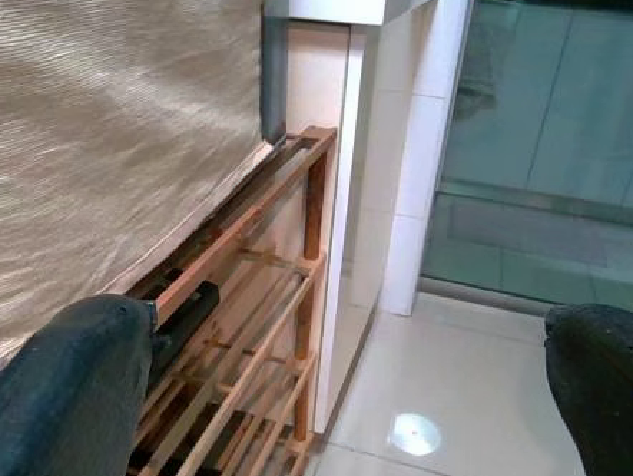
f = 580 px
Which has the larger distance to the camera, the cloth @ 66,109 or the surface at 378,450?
The surface at 378,450
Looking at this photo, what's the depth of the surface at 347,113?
Approximately 0.742 m
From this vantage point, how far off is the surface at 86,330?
Approximately 0.075 m
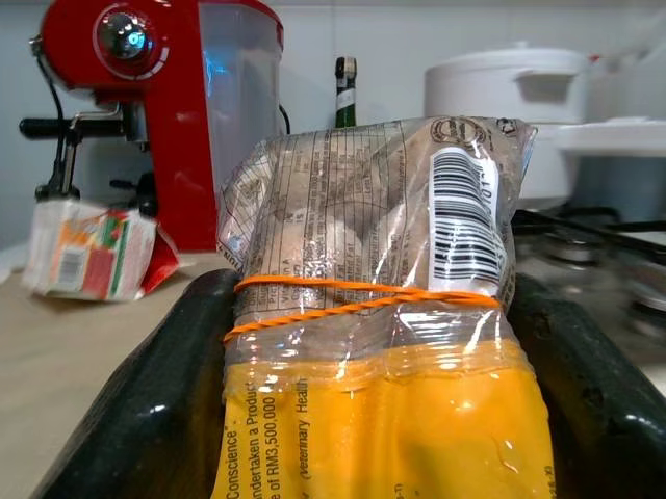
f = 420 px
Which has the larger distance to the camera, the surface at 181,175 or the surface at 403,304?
The surface at 181,175
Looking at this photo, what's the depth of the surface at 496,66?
Approximately 0.452 m
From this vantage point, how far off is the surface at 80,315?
Approximately 0.309 m
